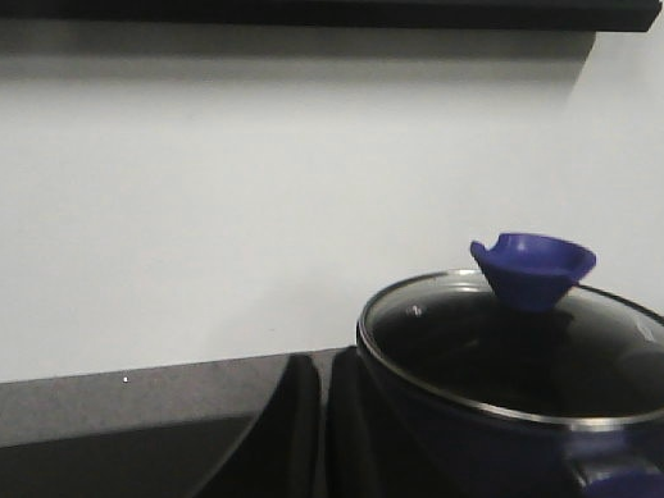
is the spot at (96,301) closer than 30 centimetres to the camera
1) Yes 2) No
2)
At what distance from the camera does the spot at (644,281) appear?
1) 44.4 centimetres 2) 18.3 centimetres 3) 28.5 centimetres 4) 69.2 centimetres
4)
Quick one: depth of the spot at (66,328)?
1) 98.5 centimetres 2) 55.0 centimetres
2)
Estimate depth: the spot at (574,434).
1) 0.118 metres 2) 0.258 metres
2)
